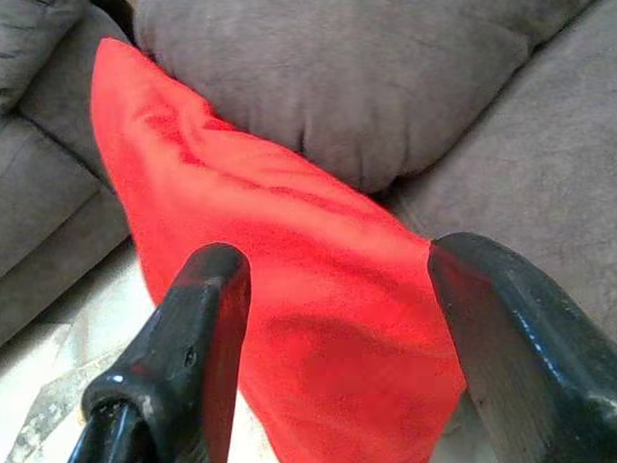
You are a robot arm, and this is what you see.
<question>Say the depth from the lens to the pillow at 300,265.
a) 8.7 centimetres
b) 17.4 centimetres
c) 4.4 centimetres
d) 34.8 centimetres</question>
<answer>b</answer>
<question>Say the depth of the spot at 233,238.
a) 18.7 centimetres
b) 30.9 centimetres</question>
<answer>a</answer>
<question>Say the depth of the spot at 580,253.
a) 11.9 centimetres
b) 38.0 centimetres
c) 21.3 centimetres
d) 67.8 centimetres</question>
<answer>c</answer>
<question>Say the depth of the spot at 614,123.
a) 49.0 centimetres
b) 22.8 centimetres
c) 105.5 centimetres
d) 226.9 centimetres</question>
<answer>b</answer>
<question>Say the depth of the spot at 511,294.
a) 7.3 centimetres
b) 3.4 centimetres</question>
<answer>a</answer>
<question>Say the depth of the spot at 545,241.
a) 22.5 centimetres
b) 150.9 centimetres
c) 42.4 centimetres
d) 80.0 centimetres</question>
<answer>a</answer>
